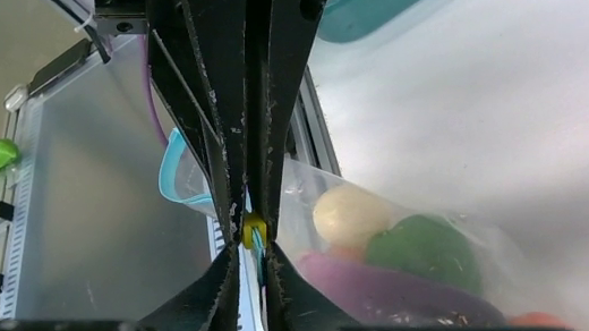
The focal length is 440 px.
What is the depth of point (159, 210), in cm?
49.6
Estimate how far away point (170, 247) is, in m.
0.466
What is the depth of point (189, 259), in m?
0.448
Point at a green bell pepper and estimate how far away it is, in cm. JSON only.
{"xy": [432, 252], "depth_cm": 30.5}
